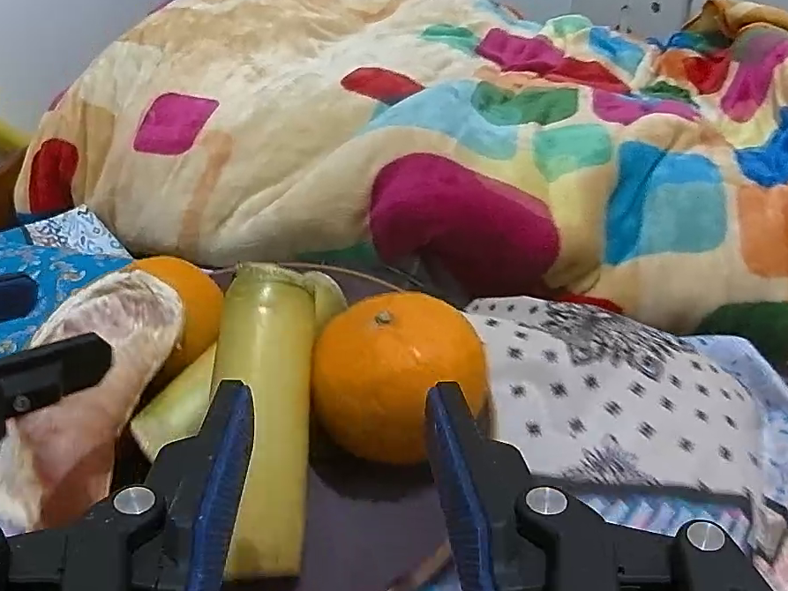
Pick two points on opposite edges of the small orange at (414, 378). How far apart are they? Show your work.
Real size ≈ 6.1 cm
Edges: (311, 378), (486, 378)
Apparent size = 486 − 311 = 175 px
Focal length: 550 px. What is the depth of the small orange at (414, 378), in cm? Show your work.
Depth = focal length × real size ÷ apparent size = 550 × 6.1 ÷ 175 = 19.2 cm
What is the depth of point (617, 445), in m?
0.198
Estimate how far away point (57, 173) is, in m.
0.643
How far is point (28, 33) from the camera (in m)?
1.252
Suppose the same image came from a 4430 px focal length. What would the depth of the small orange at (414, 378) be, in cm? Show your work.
Depth = focal length × real size ÷ apparent size = 4430 × 6.1 ÷ 175 = 154.4 cm
